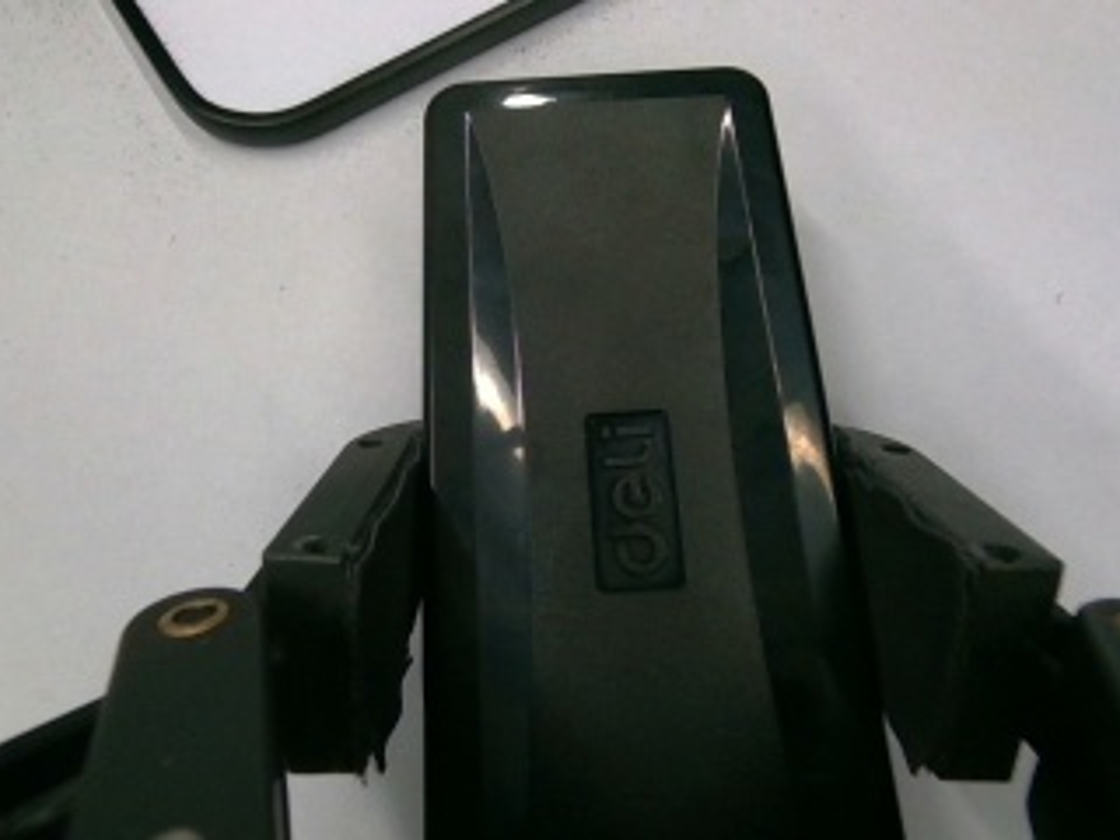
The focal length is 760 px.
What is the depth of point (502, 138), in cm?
9.2
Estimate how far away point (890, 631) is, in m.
0.073
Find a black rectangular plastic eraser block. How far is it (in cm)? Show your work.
Location: (652, 673)
Edges: (431, 460), (827, 452)
Size in pixels = √((827 - 431)² + (460 - 452)²) = 396 px
Real size ≈ 4.2 cm
Distance = focal length × real size / size in pixels = 760 × 4.2 / 396 = 8.1 cm
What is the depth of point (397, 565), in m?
0.074
